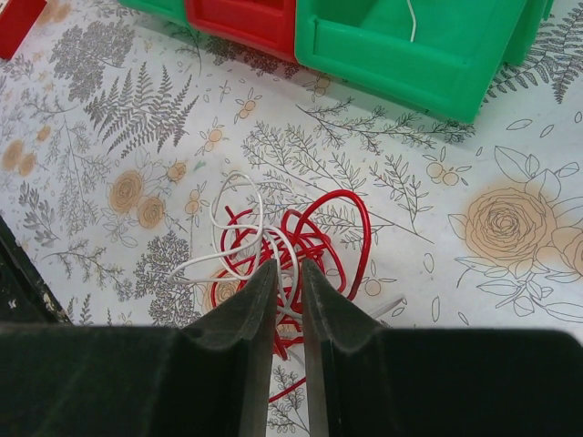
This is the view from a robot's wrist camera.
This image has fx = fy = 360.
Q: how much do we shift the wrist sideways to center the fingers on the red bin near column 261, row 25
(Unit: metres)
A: Left 0.020 m
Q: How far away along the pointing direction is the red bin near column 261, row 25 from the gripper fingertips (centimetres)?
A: Around 17.6 cm
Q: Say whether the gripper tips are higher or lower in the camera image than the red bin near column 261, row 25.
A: Lower
